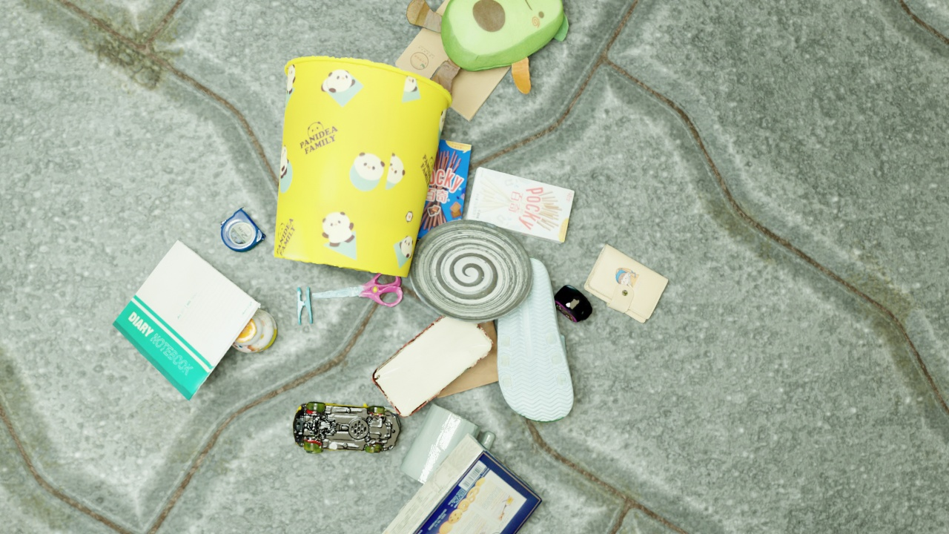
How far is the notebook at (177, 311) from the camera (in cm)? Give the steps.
Edges: (221, 272), (151, 364)
Physical size: about 15.5 cm
Size in pixels = sqrt((221 - 151)^2 + (364 - 272)^2) = 116 px
Focal length: about 680 px
Distance = focal length * physical size / size in pixels = 680 * 15.5 / 116 = 90.9 cm
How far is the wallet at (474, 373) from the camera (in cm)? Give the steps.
Edges: (491, 321), (447, 396)
Physical size: about 13.1 cm
Size in pixels = sqrt((491 - 447)^2 + (396 - 321)^2) = 87 px
Distance = focal length * physical size / size in pixels = 680 * 13.1 / 87 = 102.4 cm
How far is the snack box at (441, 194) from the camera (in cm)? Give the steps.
Edges: (442, 139), (420, 238)
Physical size: about 15.4 cm
Size in pixels = sqrt((442 - 420)^2 + (238 - 139)^2) = 101 px
Distance = focal length * physical size / size in pixels = 680 * 15.4 / 101 = 103.7 cm
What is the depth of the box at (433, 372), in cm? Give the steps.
Edges: (389, 402), (492, 322)
Physical size: about 18.7 cm
Size in pixels = sqrt((492 - 389)^2 + (402 - 322)^2) = 130 px
Distance = focal length * physical size / size in pixels = 680 * 18.7 / 130 = 97.8 cm
